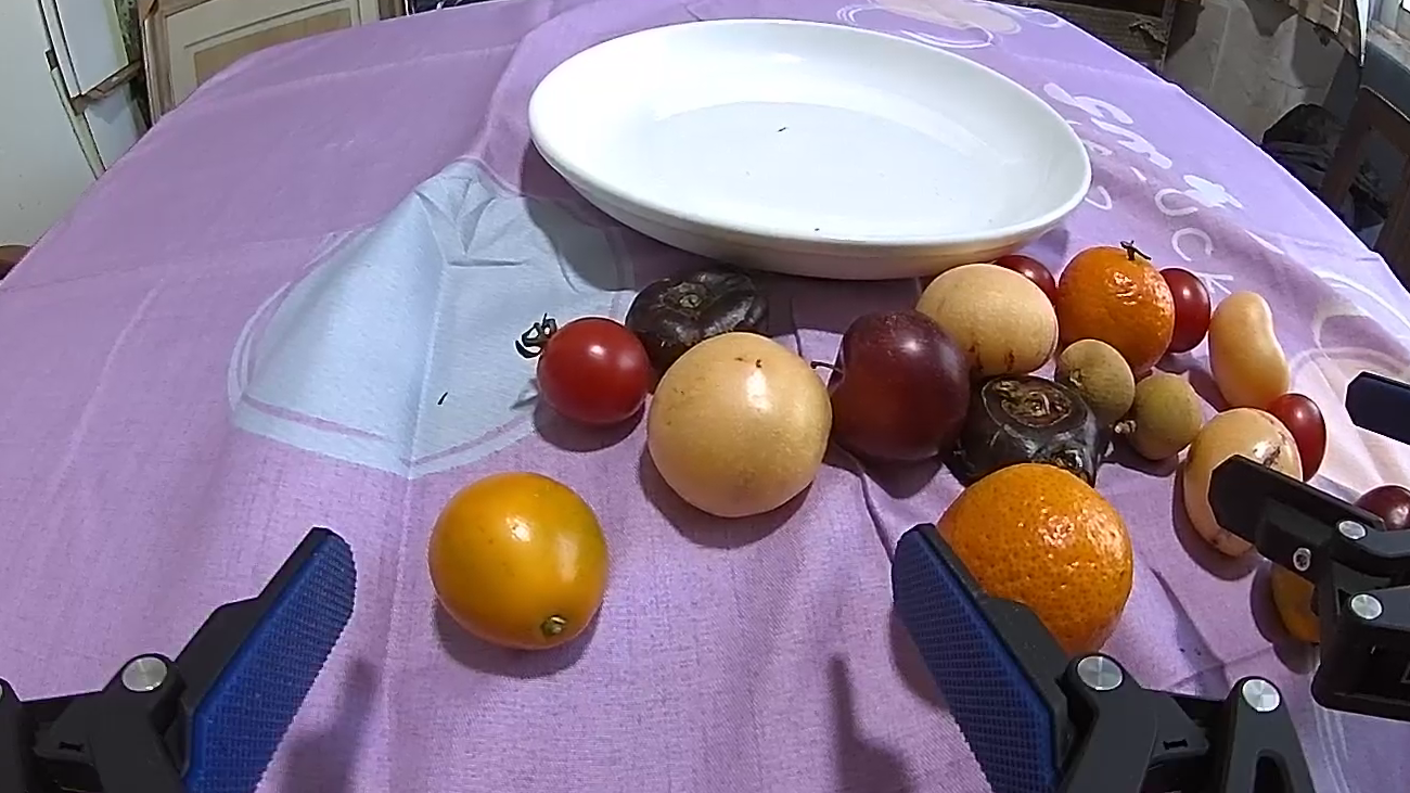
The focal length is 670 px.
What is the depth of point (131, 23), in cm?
109.7
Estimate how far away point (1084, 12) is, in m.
1.12
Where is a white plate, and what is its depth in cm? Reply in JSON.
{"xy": [770, 144], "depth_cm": 30.3}
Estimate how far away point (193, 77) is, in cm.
115.2
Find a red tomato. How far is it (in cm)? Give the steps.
Position in the image: (595, 374)
Endpoints: (594, 317), (594, 424)
Span in pixels = 424 - 317 = 107 px
True span ≈ 2.9 cm
Distance = focal length · true span / span in pixels = 670 · 2.9 / 107 = 18.2 cm
